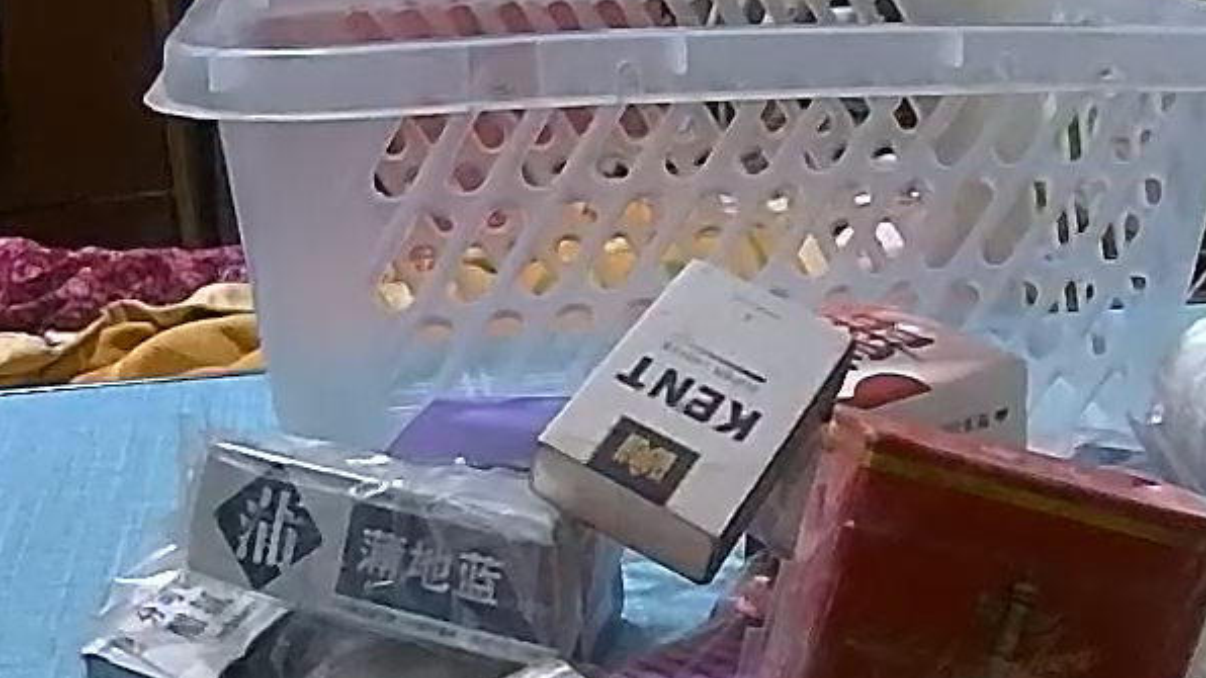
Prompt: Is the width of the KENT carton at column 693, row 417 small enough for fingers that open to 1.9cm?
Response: no

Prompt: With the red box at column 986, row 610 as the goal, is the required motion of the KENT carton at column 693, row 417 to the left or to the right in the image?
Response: right

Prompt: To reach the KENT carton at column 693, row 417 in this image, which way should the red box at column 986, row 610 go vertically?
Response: up

